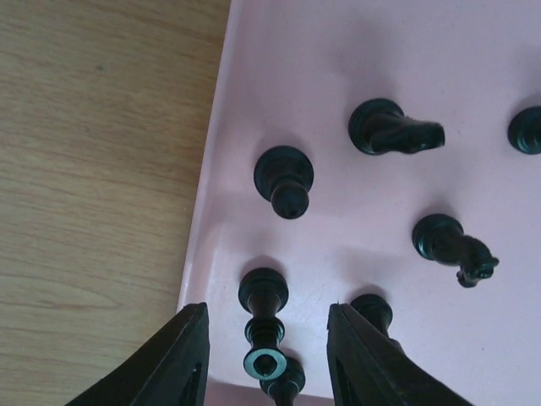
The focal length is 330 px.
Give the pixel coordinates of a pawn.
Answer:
(286, 179)

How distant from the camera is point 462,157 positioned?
4.44 inches

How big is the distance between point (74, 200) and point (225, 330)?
0.248 feet

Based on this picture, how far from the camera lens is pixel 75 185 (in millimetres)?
114

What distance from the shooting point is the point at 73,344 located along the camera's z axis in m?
0.14

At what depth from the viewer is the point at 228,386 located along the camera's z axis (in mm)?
145

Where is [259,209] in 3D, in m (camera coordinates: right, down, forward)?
(-0.003, 0.002, 0.117)

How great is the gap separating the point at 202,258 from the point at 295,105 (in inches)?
2.43

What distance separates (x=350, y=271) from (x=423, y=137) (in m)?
0.06

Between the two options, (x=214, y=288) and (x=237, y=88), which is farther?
(x=214, y=288)

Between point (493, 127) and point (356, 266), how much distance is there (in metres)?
0.07

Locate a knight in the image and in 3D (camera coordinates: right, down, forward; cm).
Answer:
[450, 246], at (5.9, 1.3, 10.6)

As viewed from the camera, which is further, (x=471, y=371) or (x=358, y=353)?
(x=471, y=371)

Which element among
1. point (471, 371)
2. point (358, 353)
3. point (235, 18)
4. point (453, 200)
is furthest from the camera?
point (471, 371)

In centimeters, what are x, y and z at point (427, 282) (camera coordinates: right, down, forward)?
(6.3, 3.1, 13.0)

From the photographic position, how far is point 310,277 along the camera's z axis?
127 millimetres

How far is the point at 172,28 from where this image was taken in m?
0.10

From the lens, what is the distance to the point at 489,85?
105 mm

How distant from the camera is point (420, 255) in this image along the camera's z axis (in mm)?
125
